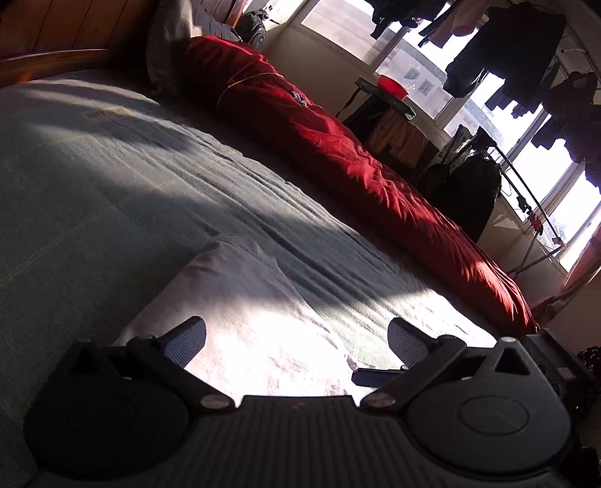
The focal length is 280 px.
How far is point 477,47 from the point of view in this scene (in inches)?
45.73

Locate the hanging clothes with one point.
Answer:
(507,49)

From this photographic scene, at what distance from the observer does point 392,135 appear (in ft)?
5.333

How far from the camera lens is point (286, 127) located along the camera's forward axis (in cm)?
65.0

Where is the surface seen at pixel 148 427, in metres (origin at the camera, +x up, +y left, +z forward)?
(-0.040, 0.034, 0.048)

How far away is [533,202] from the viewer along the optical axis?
2038 millimetres

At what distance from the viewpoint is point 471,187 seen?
1.528 m

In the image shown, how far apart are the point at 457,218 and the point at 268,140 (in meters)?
1.443

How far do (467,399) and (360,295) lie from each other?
15.25 inches

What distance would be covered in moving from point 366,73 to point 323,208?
6.352 ft

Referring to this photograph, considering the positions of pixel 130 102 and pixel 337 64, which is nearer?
pixel 130 102

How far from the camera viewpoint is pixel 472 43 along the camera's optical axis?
1194 millimetres

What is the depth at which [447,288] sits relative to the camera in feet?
2.482

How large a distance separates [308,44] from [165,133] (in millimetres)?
2094

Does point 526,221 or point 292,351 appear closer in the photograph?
point 292,351

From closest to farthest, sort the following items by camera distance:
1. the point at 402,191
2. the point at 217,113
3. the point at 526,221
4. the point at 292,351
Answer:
the point at 292,351, the point at 217,113, the point at 402,191, the point at 526,221

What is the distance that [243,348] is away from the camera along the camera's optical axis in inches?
8.14

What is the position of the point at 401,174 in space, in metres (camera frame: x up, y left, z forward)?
(0.529, -0.691, 1.731)
